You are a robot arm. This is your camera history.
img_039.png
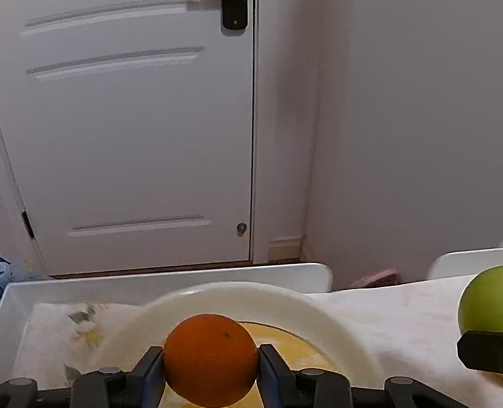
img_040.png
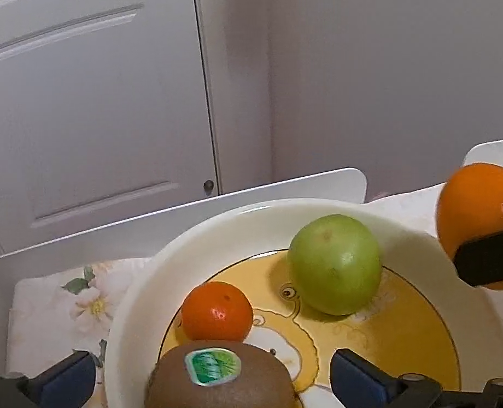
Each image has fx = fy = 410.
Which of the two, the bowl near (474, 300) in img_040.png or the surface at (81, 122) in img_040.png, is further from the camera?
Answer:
The surface at (81, 122) in img_040.png.
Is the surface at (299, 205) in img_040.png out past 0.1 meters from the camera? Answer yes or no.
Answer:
Yes.
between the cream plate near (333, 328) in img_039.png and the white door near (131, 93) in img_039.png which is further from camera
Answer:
The white door.
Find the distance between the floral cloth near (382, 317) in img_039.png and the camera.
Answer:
0.323 meters.
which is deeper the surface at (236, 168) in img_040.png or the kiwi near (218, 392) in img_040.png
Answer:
The surface at (236, 168) in img_040.png.
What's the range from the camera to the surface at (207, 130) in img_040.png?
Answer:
1.199 meters.
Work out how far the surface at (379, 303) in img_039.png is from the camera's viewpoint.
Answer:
0.336 meters.
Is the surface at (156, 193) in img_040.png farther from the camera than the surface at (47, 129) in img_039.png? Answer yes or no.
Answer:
Yes.
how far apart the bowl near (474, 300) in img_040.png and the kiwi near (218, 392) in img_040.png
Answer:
0.144 meters.
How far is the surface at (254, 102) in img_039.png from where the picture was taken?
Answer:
1.140 meters.
